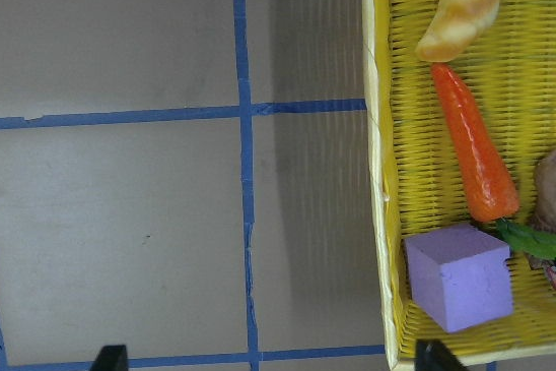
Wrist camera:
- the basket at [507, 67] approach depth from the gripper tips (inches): 9.9
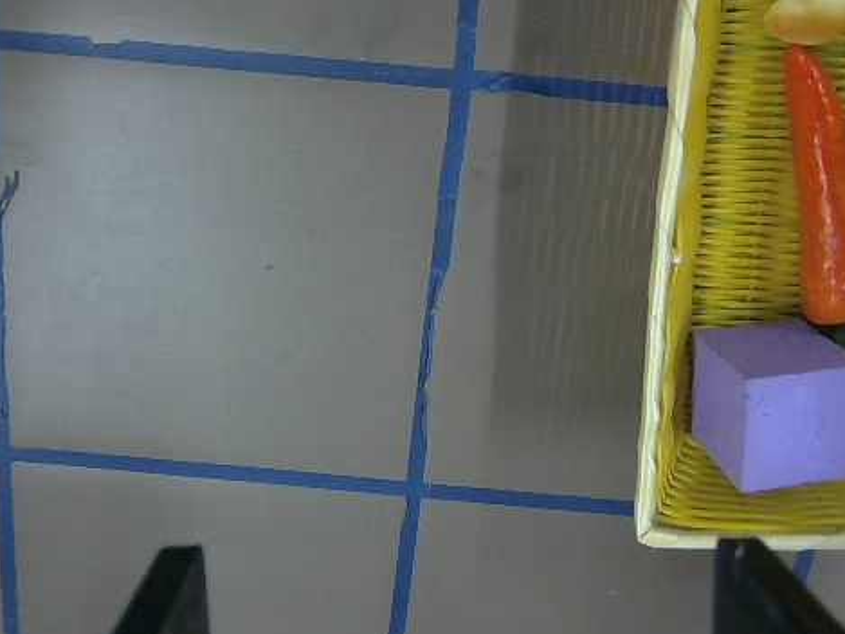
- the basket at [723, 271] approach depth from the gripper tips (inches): 11.2
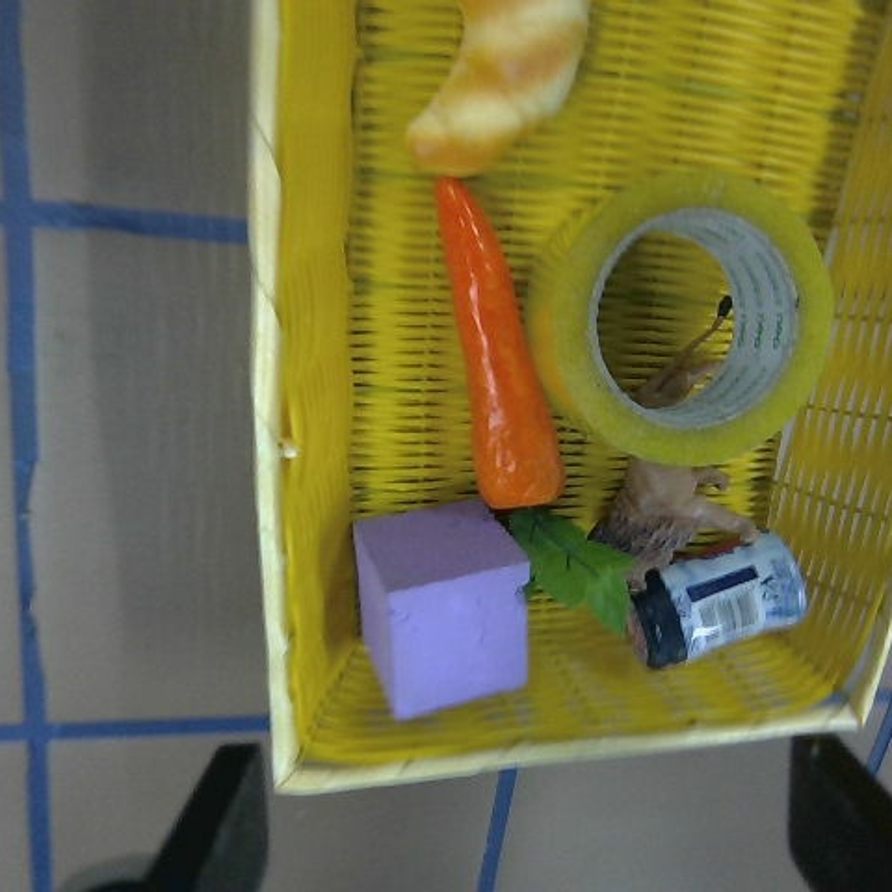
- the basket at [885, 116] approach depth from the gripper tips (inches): 8.6
